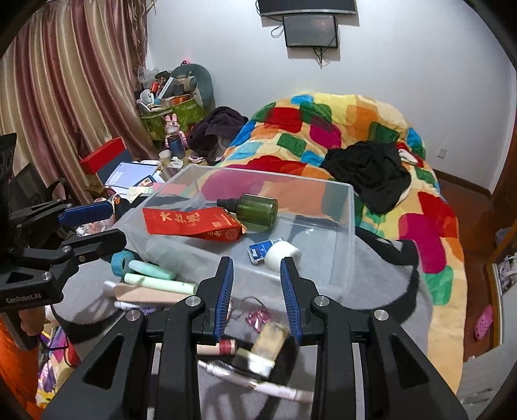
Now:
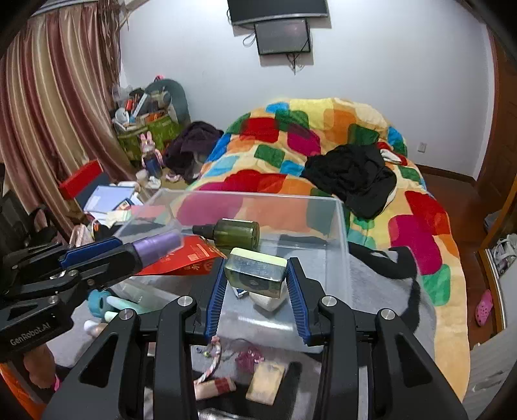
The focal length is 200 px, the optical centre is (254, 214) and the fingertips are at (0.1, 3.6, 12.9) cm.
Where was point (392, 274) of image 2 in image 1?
[395, 260]
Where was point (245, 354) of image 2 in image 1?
[255, 314]
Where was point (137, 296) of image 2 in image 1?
[160, 258]
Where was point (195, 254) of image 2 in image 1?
[218, 222]
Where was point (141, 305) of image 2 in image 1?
[162, 267]
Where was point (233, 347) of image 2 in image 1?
[244, 307]
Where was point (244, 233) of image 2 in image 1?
[264, 208]
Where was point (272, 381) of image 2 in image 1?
[277, 340]
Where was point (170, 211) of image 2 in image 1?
[196, 185]
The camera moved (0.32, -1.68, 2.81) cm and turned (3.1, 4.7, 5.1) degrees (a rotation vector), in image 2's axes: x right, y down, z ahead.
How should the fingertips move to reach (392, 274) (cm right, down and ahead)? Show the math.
In image 1: (395, 260)
Lens distortion: too large to triangulate
Depth by eye: about 19.4 cm
Right of the camera: about 17.0 cm
Down from the camera: about 7.3 cm
Offset = (right, down, depth) - fingertips = (17.0, 7.3, 19.4) - (0.1, 3.6, 12.9) = (16.9, 3.7, 6.5) cm
Is that point where the fingertips would close? no
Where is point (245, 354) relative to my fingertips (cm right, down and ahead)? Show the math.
In image 1: (255, 314)
Lens distortion: too large to triangulate
Depth by eye: about 15.4 cm
Right of the camera: about -0.8 cm
Down from the camera: about 13.2 cm
Offset = (right, down, depth) - fingertips = (-0.8, 13.2, 15.4) - (0.1, 3.6, 12.9) = (-0.9, 9.6, 2.5) cm
Is that point where the fingertips would close? no
